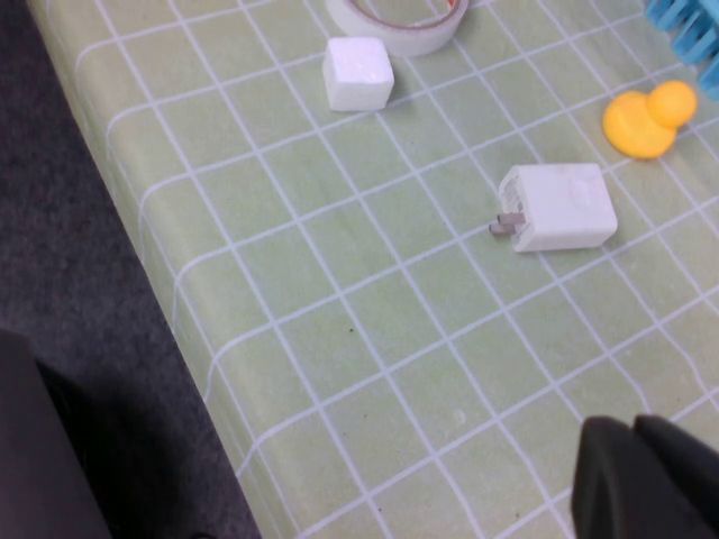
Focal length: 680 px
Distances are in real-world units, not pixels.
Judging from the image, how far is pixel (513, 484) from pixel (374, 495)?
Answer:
About 0.070 meters.
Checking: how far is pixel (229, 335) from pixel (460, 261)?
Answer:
About 0.133 meters.
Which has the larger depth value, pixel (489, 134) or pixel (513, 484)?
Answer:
Pixel (489, 134).
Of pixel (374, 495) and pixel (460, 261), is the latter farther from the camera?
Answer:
Yes.
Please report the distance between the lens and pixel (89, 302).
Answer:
About 0.838 meters.
